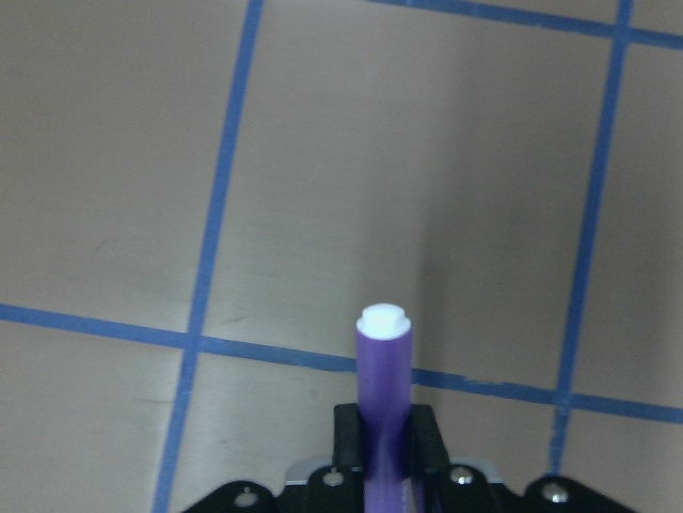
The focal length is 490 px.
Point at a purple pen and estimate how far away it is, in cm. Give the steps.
Pixel: (382, 336)
Edge pixels: (360, 408), (410, 408)
Span in pixels = 410 − 360 = 50 px
Physical span ≈ 1.5 cm
Distance from the camera = focal length × physical span ÷ span in pixels = 490 × 1.5 ÷ 50 = 14.7 cm
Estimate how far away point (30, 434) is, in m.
0.31
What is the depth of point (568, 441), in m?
0.31
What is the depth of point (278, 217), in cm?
32.0
